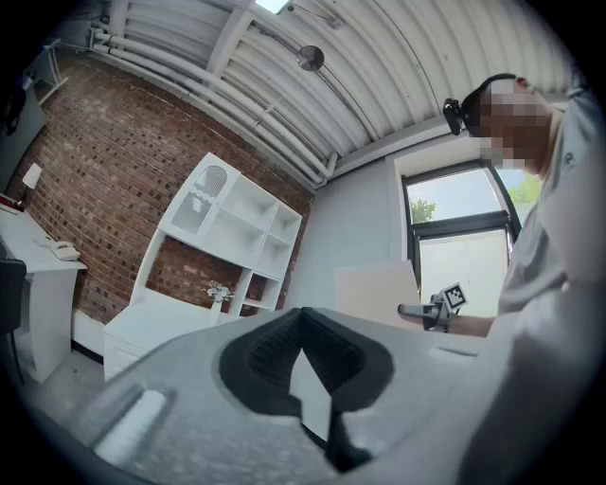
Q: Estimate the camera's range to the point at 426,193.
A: 1.15 m
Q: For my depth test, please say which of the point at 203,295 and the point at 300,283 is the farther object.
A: the point at 300,283
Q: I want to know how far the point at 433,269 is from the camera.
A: 0.93 m
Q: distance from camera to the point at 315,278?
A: 1.38 m
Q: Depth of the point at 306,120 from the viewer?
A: 1.37 m
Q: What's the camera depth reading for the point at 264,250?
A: 1.37 m
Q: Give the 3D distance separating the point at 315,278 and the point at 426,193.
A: 1.43 m
